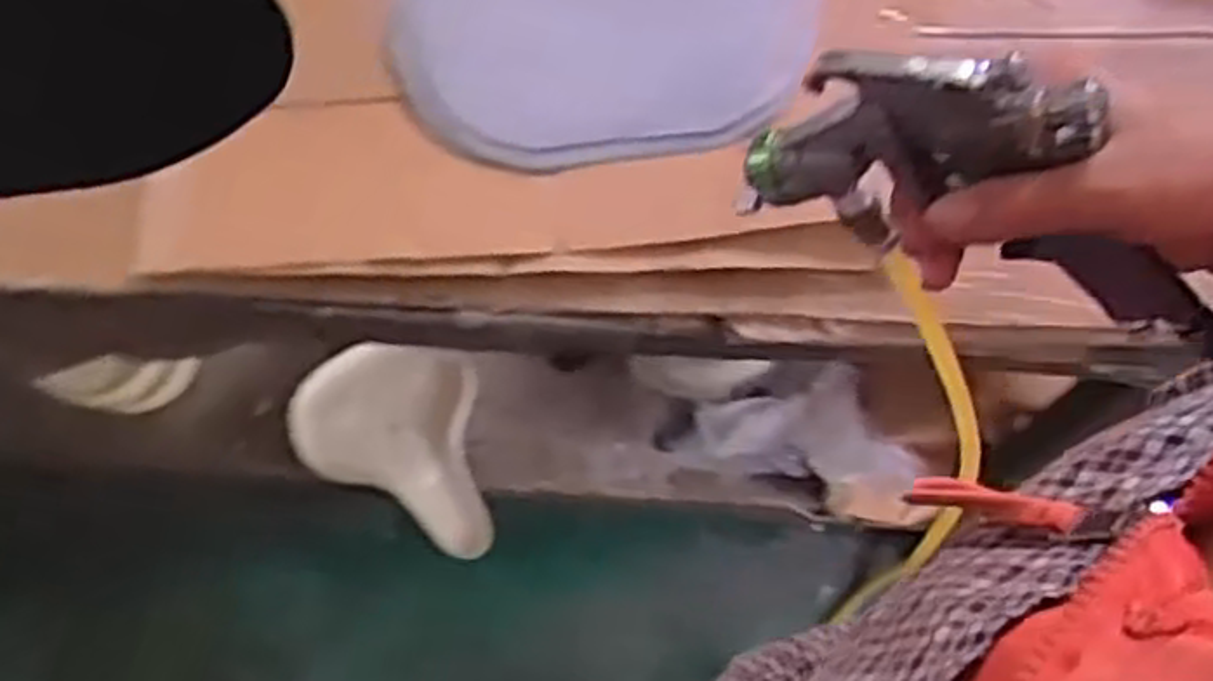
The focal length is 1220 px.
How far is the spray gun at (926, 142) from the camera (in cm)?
43.6
